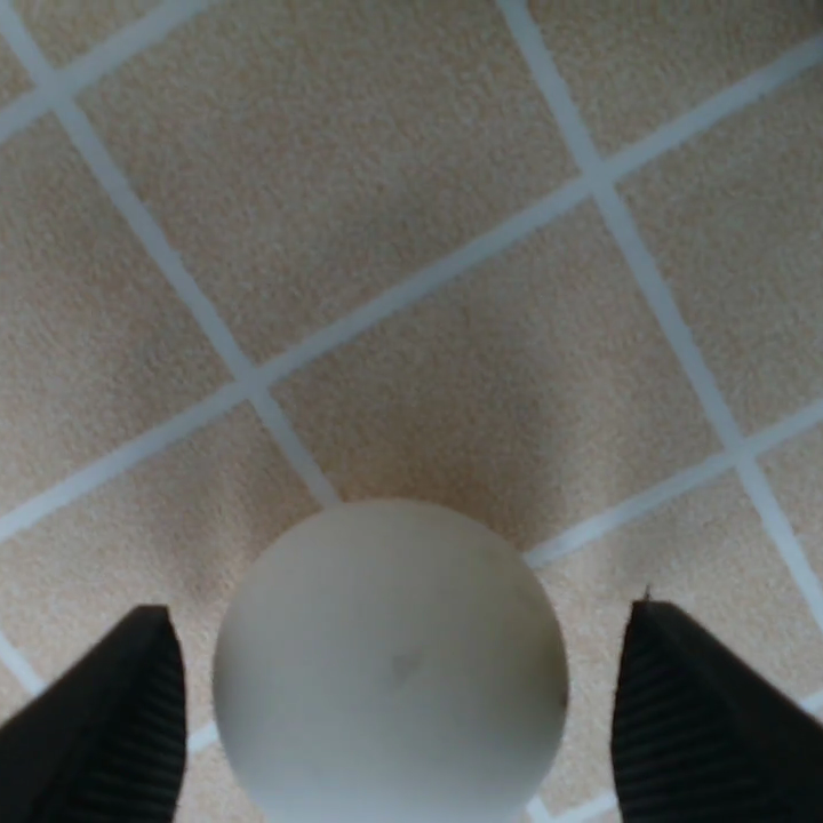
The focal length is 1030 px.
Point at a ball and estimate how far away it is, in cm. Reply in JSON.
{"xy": [393, 670], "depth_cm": 9.5}
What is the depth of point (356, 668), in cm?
9.6
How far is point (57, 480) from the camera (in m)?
0.126
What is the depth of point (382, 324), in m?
0.120
